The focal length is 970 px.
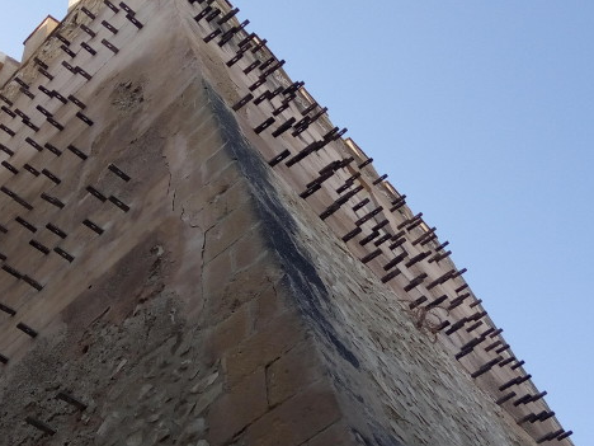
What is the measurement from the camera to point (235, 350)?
3.84m

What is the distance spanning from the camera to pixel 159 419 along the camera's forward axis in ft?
12.8

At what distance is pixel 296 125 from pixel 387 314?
1.38 metres

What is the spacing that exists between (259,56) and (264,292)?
4.24 meters

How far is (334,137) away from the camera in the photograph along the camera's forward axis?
6.72m

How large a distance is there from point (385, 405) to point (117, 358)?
1254mm

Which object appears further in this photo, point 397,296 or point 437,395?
point 397,296

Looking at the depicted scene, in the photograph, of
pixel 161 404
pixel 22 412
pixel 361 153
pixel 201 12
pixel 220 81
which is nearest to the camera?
pixel 161 404

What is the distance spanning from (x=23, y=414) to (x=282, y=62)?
327cm

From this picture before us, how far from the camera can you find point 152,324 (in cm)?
436

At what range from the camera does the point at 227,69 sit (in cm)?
657

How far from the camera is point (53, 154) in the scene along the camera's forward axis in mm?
6914

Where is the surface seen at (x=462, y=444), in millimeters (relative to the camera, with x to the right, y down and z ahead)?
(901, 1206, 5318)

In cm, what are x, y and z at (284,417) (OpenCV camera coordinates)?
(-4, 69, 344)

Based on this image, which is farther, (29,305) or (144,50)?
(144,50)

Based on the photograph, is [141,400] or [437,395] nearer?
[141,400]

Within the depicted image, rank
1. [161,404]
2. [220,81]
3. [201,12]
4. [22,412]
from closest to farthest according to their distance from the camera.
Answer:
[161,404]
[22,412]
[220,81]
[201,12]

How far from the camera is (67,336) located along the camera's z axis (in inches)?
195

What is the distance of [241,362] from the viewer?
12.4 ft

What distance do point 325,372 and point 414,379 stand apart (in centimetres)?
199

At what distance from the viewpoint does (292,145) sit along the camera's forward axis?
694 cm

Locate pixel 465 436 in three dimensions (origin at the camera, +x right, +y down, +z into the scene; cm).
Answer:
(95, 121, 554)

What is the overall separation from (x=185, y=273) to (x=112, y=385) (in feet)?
1.99
